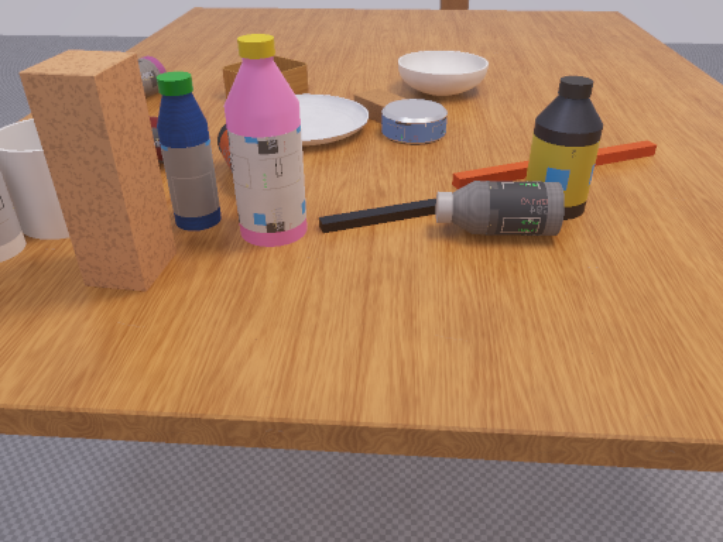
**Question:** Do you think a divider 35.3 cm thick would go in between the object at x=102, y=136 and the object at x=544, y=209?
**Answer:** no

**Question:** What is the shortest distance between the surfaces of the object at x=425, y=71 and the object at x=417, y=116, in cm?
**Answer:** 8.4

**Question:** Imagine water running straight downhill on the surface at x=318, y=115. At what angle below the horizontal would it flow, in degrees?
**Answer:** 1

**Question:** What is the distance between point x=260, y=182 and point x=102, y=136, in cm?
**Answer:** 14.0

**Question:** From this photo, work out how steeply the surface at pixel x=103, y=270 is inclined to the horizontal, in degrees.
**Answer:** 90

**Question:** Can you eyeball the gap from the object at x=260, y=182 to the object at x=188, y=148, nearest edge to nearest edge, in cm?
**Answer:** 2.6

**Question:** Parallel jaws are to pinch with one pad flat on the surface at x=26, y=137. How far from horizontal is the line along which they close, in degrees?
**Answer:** 0

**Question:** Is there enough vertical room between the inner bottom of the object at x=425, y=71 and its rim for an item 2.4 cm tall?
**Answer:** yes

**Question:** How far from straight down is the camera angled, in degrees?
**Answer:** 56

